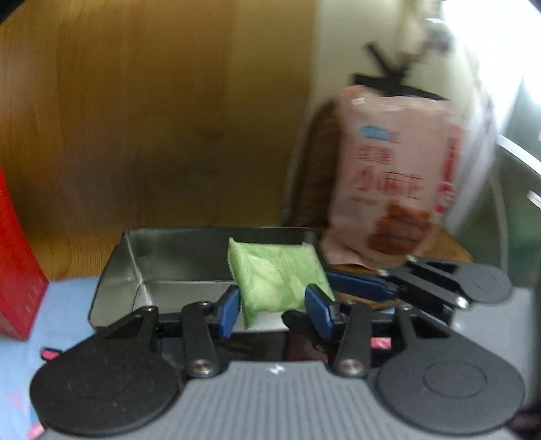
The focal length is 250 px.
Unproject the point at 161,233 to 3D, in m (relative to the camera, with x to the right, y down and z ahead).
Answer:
(-0.117, 0.001, 0.235)

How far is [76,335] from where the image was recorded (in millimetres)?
192

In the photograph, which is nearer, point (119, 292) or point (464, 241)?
point (119, 292)

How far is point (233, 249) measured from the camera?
15.7 centimetres

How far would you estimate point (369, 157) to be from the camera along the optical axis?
0.261 metres

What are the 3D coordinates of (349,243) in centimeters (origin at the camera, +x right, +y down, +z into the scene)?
(9.7, 1.5, 32.6)

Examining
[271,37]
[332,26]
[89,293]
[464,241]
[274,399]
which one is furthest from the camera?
[464,241]

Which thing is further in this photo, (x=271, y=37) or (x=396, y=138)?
(x=396, y=138)

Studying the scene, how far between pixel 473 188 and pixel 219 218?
0.510 metres

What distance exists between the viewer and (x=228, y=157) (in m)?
0.266

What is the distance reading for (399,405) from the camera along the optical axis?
41 millimetres

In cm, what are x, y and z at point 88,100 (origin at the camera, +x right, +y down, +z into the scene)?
(-17.9, -12.6, 16.4)

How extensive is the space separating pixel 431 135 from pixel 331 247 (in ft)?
0.667

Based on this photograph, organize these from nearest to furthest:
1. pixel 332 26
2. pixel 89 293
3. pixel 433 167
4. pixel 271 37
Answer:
pixel 271 37, pixel 332 26, pixel 89 293, pixel 433 167

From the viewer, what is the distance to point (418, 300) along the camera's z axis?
0.440ft

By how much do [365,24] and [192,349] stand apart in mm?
356

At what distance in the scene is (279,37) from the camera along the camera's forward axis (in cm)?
18.7

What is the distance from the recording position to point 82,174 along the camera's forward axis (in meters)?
0.208

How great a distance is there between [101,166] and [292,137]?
21.8cm

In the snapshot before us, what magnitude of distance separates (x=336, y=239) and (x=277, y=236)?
10.4cm

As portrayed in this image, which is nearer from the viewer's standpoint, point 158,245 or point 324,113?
point 158,245

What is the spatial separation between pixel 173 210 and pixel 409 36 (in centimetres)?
38.2

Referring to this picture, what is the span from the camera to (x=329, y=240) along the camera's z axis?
1.092 feet
